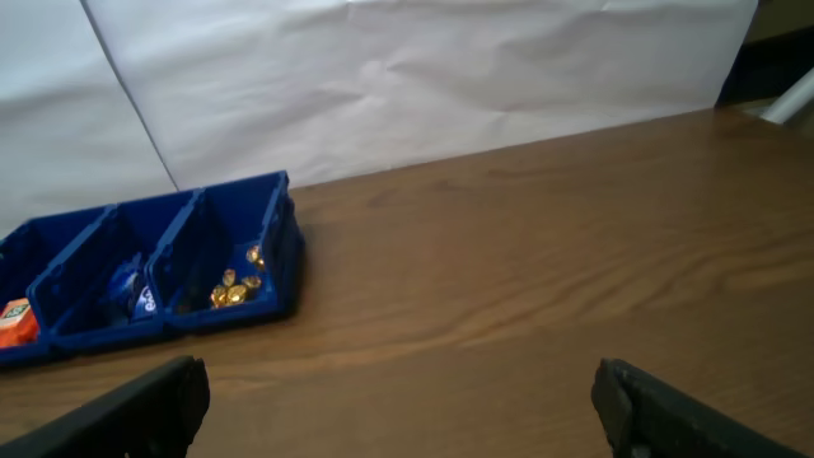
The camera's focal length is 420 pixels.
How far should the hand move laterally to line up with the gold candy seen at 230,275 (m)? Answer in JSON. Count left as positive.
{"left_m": 0.181}
